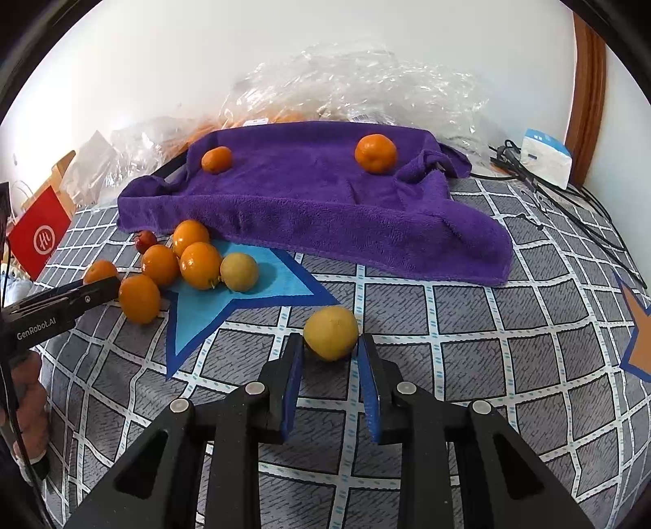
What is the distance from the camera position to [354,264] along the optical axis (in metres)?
0.16

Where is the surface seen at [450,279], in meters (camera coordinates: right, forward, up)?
(0.076, 0.148, -0.001)

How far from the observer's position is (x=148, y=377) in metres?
0.11

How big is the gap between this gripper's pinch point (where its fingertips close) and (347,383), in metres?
0.02

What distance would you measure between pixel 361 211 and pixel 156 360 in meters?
0.15

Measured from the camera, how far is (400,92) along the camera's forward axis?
29.4cm

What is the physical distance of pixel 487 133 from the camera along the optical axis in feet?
1.18

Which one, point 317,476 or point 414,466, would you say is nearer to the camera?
point 414,466

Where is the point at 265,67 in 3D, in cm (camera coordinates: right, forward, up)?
(-10.8, 29.8, 34.8)

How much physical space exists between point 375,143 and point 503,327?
0.630 ft

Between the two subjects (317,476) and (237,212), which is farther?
(237,212)

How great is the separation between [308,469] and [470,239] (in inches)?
5.88

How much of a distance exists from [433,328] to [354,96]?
362 mm

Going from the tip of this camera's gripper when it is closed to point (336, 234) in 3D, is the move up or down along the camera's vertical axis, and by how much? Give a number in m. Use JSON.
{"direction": "up", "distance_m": 0.063}

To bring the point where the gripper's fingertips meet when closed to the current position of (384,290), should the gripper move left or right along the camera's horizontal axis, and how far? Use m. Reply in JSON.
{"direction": "right", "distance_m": 0.031}

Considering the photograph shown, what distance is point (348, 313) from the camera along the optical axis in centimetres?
11.9

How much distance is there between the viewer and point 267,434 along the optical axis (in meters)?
0.06

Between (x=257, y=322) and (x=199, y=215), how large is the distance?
106mm

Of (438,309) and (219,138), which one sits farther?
(219,138)

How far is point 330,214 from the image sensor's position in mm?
148

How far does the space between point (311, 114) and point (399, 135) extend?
16.8 centimetres

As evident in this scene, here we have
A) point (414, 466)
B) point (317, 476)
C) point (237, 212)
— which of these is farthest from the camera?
point (237, 212)

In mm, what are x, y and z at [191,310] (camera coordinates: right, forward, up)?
(-92, 148, -22)

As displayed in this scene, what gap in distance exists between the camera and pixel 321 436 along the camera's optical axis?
0.10 m

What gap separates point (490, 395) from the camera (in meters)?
0.10

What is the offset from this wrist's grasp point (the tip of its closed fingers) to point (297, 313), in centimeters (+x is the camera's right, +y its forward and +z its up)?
(-2.0, 1.3, 1.6)

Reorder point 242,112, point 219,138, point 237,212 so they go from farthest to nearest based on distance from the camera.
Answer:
1. point 242,112
2. point 219,138
3. point 237,212
